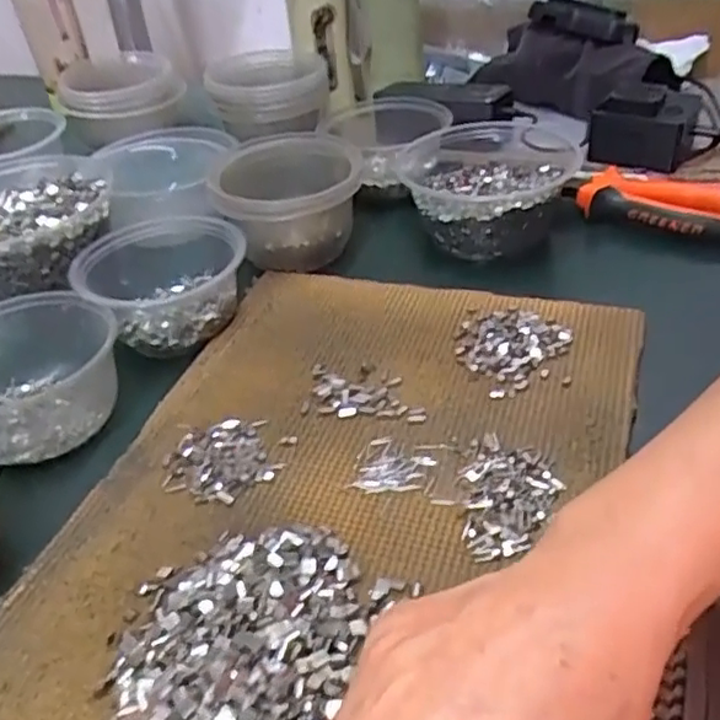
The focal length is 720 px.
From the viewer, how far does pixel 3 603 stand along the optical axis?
337 millimetres

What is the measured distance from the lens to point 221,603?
303mm

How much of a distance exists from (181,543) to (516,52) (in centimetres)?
61.9

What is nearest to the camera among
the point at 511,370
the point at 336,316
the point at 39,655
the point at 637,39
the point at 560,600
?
the point at 560,600

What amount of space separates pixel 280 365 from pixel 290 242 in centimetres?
11.4

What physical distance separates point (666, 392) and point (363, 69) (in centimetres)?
43.9

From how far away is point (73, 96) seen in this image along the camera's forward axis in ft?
2.416

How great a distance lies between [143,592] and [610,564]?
0.215 meters

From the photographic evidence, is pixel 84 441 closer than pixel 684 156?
Yes

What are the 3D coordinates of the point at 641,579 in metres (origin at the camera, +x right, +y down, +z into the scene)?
(0.084, 0.066, 0.215)

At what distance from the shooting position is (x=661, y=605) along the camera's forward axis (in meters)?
0.212

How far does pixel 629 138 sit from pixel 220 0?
0.651 meters

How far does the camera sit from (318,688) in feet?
0.908

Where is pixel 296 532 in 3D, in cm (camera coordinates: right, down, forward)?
(-3.0, 8.3, 34.5)

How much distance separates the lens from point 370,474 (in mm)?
375

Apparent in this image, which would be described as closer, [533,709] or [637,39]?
[533,709]

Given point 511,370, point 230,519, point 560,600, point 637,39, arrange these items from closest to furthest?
point 560,600 → point 230,519 → point 511,370 → point 637,39

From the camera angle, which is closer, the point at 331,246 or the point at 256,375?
the point at 256,375

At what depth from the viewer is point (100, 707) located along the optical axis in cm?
28.9

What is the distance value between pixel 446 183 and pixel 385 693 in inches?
18.04

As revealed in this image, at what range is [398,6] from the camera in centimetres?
70.1

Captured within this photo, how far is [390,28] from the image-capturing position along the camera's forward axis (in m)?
0.709

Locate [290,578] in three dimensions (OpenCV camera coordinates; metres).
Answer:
(-0.031, 0.096, 0.319)
